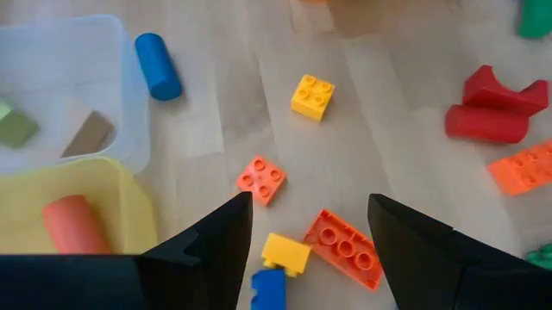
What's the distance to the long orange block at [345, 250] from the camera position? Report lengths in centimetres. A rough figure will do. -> 21 cm
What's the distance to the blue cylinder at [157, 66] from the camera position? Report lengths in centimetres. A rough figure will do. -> 26 cm
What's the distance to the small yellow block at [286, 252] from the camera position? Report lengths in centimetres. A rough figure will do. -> 20 cm
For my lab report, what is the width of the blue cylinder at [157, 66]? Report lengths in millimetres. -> 30 mm
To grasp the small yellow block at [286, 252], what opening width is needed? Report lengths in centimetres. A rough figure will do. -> 2 cm
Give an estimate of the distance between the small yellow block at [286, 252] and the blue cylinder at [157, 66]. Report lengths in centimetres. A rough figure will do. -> 20 cm
